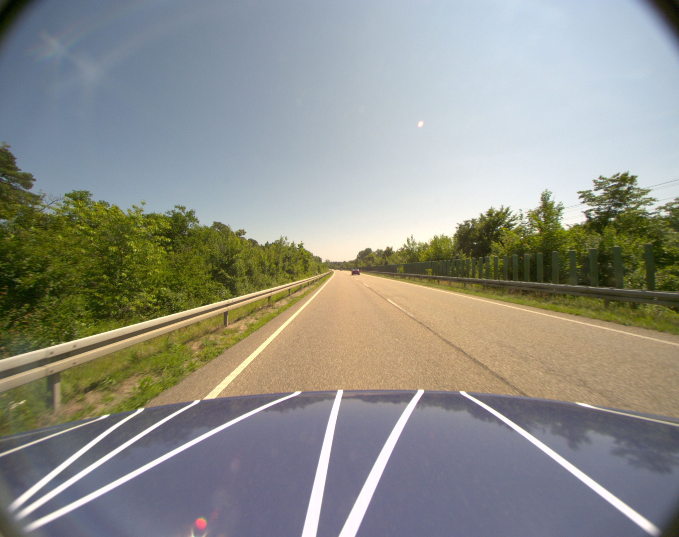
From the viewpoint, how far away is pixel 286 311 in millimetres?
9806

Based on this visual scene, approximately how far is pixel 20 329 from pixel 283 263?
70.2 ft

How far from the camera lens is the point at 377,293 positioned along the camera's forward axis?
15485 millimetres

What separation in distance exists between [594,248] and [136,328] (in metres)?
19.5

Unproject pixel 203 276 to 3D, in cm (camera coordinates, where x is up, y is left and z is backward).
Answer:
(-28, 710, -1231)

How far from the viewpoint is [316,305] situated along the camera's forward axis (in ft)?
36.4

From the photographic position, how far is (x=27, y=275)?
539 cm

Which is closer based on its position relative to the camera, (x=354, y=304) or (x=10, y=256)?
(x=10, y=256)

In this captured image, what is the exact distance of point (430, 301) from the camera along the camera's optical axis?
11022 mm

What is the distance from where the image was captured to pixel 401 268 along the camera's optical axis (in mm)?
29944

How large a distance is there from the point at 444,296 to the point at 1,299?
14852 millimetres

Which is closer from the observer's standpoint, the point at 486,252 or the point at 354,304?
the point at 354,304

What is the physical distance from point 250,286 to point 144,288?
19.5 ft

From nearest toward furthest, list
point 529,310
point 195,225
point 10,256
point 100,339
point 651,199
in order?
point 10,256, point 100,339, point 529,310, point 651,199, point 195,225

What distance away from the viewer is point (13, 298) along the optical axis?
501 centimetres

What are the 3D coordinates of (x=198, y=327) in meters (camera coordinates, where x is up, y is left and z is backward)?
(-1.24, 3.15, -5.26)

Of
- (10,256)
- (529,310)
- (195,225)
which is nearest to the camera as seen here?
(10,256)

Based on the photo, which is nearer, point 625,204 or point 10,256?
point 10,256

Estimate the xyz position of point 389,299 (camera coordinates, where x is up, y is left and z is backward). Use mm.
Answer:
(-1456, -2556, -12495)

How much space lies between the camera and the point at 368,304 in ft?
36.3

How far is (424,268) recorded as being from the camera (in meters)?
22.1

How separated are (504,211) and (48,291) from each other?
107 ft

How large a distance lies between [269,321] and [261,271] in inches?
460
